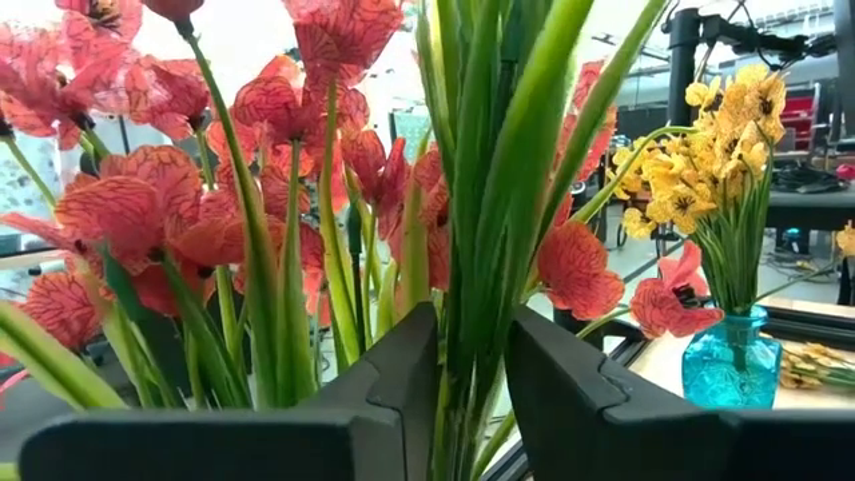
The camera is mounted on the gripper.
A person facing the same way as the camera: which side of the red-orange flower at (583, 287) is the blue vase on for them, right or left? Right.
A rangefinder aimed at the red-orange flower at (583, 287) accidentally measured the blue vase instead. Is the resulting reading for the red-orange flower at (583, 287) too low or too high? Too high.
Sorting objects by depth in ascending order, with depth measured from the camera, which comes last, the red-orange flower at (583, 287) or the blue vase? The blue vase.
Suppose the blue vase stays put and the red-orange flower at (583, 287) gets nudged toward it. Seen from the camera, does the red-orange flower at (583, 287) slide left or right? Right.
